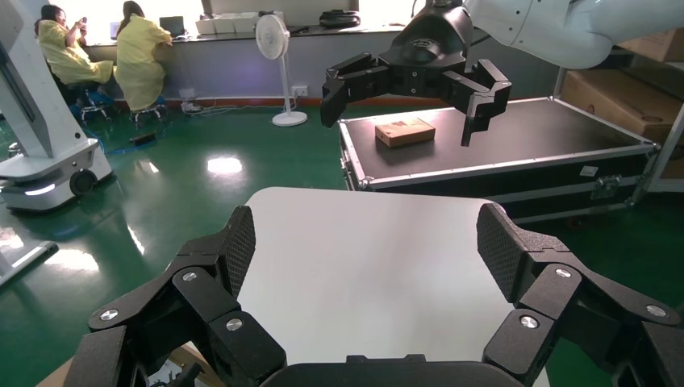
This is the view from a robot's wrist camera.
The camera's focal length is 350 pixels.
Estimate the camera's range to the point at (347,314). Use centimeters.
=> 54.1 cm.
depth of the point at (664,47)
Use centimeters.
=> 160.4 cm.
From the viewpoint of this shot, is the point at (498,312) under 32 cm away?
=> No.
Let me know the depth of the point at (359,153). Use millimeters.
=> 1523 mm.
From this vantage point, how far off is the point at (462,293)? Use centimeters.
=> 56.4 cm.
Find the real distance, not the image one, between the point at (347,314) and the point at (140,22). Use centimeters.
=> 316.8 cm.
